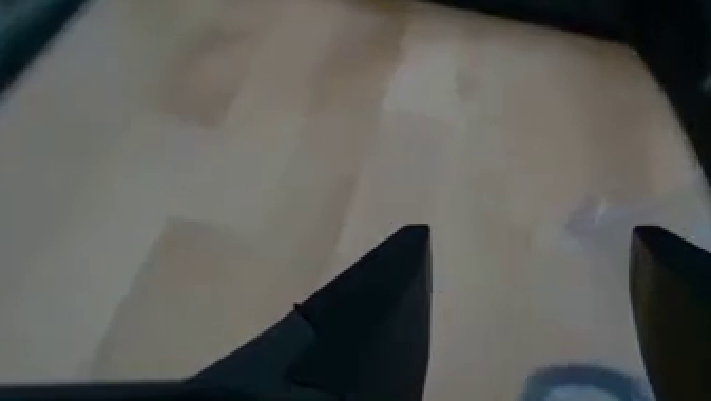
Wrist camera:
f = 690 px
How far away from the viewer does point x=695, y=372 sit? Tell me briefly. 78 millimetres.
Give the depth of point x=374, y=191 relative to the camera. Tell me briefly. 380 millimetres from the camera.
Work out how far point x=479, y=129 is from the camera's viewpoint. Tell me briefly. Estimated at 414 millimetres.
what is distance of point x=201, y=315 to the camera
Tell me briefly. 330 millimetres or so.
